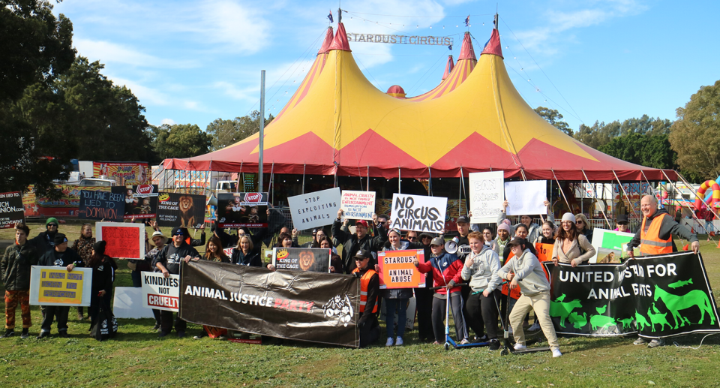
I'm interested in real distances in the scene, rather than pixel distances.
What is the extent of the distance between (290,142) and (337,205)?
29.8 ft

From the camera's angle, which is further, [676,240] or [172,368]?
[676,240]

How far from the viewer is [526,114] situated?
71.2 ft

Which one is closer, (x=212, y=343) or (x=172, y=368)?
(x=172, y=368)

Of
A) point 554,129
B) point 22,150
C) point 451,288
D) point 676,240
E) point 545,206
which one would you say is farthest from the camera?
point 554,129

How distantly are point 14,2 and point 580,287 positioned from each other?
13.9 metres

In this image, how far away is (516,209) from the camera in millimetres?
11742

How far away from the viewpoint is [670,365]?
18.4 feet

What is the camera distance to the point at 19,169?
12969 mm

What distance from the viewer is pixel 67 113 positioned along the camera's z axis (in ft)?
118

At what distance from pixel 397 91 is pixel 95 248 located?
87.1 feet

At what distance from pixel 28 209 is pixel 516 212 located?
864 inches

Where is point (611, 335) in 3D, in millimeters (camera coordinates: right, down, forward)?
(3288, 1842, 6883)

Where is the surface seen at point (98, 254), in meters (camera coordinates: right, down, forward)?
(-3.71, 0.86, 7.47)

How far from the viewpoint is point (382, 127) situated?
2014cm

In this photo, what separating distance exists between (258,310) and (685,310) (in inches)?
208

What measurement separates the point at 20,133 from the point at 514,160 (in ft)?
49.8

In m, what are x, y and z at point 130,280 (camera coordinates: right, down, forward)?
(-4.68, 1.76, 10.76)

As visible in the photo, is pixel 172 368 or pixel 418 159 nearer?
pixel 172 368

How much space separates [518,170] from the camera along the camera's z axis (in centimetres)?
1845

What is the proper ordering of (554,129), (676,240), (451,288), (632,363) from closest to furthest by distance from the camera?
(632,363)
(451,288)
(676,240)
(554,129)

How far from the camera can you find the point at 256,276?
716 cm

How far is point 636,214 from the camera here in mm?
20734
